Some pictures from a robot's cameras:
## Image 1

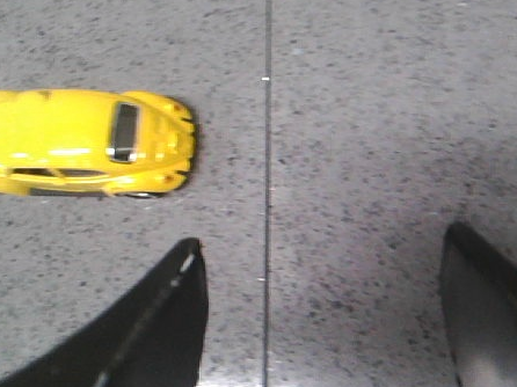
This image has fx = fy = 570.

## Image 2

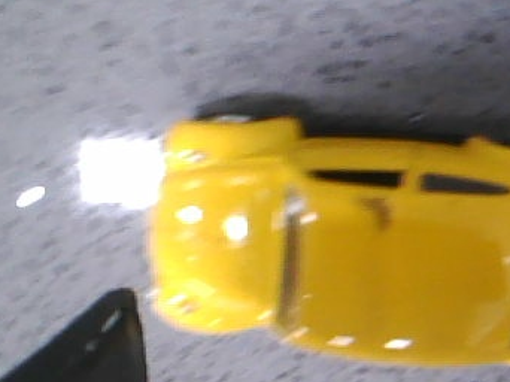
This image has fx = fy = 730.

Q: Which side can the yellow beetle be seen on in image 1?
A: Left
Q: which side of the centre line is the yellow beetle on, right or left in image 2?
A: Right
